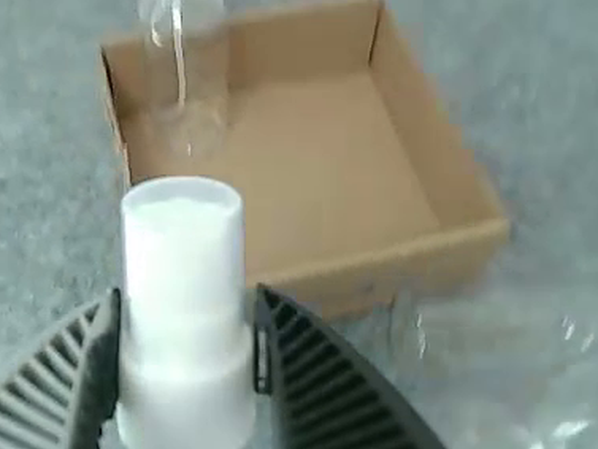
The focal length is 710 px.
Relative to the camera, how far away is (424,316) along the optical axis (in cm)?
37.9

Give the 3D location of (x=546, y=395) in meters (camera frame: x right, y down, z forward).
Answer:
(0.119, 0.083, 0.362)

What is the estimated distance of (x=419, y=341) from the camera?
1.223 feet

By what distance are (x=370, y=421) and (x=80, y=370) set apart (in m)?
0.04

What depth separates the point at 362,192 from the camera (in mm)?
435

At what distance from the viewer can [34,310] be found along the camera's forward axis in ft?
1.25

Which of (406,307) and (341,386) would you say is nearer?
(341,386)

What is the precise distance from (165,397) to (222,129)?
329mm

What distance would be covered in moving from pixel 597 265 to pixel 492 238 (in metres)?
0.10

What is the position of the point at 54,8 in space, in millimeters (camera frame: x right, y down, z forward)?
(-175, -155, 501)

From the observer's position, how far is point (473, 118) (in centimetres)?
47.7

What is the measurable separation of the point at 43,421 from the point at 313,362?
3.8 cm

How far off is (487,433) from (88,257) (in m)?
0.23

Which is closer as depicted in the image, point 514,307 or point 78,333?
point 78,333

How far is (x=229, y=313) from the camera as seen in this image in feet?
0.38

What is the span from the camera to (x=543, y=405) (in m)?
0.36

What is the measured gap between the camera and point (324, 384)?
9.8 cm

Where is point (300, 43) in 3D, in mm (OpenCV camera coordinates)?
(1, -111, 445)

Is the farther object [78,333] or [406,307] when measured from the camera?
[406,307]

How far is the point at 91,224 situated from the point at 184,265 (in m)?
0.32

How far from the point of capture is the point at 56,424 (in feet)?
0.29
